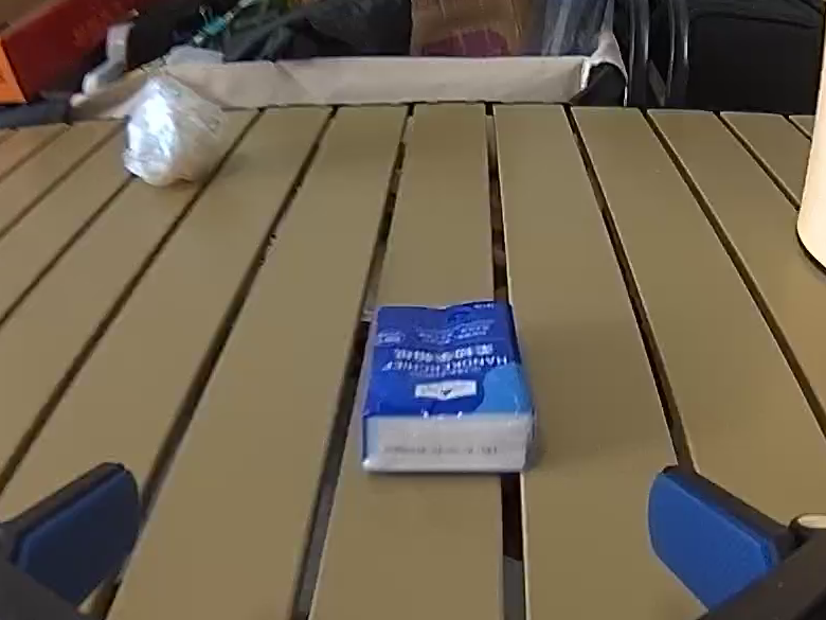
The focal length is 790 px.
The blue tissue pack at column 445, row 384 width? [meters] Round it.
Around 0.05 meters
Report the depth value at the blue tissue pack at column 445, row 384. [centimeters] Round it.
Around 26 centimeters
